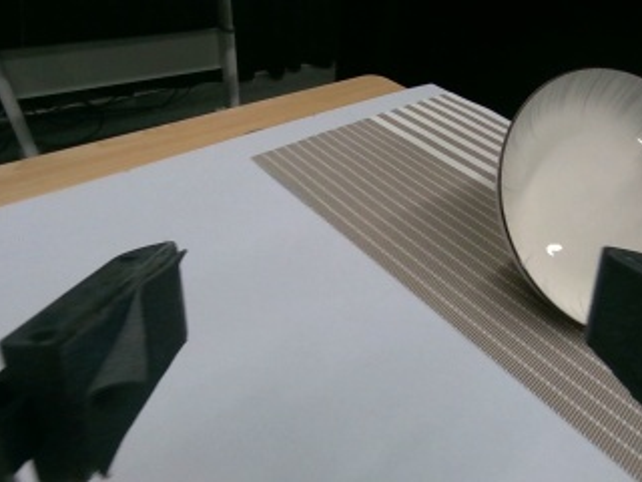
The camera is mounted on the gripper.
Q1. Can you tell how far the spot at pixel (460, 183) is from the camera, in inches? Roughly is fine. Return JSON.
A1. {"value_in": 15}

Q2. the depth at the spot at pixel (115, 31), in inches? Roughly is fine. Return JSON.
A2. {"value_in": 58}

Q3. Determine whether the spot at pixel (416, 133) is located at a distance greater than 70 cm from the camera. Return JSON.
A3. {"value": false}

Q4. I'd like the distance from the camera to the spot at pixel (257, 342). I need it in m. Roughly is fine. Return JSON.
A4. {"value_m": 0.26}

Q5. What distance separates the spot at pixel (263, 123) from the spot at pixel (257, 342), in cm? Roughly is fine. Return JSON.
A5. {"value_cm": 30}

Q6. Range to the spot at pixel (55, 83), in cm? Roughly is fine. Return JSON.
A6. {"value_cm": 145}

